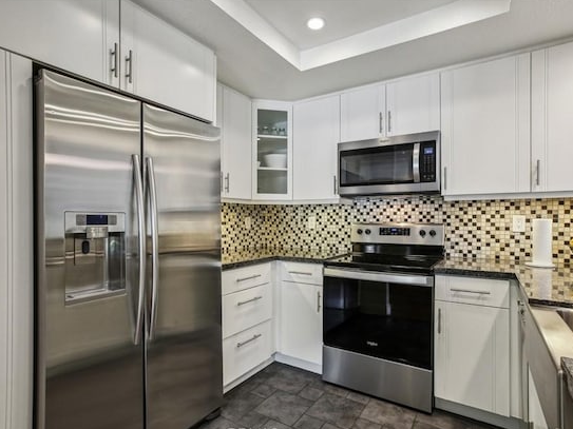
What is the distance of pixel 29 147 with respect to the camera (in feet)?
4.06

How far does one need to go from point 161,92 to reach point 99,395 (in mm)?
1440

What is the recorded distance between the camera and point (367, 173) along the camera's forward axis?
2.49m

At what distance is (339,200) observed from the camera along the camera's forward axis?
272 cm

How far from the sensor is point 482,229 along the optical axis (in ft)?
7.74

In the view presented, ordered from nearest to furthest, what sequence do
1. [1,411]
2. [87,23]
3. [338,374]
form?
[1,411] → [87,23] → [338,374]

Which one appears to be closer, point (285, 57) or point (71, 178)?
point (71, 178)

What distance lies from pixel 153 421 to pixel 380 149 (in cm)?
218

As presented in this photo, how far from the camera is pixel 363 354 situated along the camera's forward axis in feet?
7.23

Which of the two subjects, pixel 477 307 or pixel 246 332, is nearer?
pixel 477 307

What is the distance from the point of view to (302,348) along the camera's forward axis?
254cm

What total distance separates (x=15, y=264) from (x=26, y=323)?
22 cm

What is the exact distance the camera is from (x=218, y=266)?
1.94 metres

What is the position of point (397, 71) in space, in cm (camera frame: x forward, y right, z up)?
(232, 78, 101)

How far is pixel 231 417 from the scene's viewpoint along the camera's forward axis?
77.3 inches

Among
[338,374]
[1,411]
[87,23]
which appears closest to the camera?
[1,411]

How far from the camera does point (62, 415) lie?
127 cm

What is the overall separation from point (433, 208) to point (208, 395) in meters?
2.04

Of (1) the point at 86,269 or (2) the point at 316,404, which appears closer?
(1) the point at 86,269

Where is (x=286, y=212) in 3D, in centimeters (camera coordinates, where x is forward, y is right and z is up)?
(330, 0, 2)

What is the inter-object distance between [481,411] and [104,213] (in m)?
2.30

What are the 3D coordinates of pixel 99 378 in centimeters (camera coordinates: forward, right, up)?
(138, -78, -69)

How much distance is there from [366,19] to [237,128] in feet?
4.01
